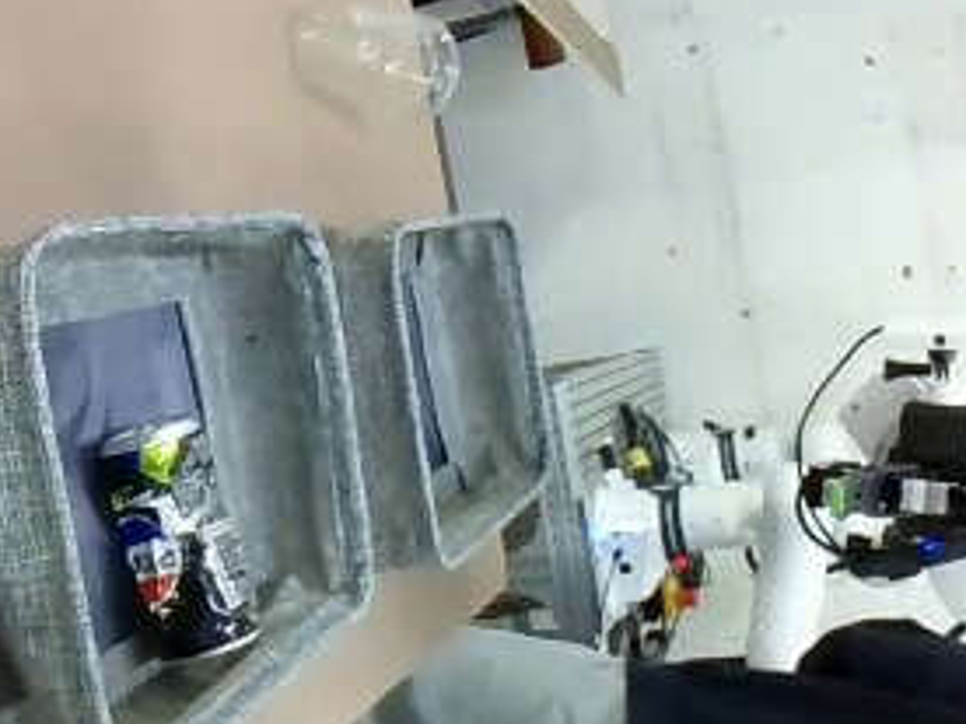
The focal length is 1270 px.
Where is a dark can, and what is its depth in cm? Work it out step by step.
Pixel: (155, 466)
Endpoints: (143, 429), (213, 657)
Size in the image = √((213 - 143)² + (657 - 429)²) = 239 px
True size ≈ 11.1 cm
Depth = focal length × true size / size in the image = 1270 × 11.1 / 239 = 59.0 cm
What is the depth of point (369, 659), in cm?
87.3
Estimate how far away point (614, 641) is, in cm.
213.1
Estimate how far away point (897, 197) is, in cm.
315.4
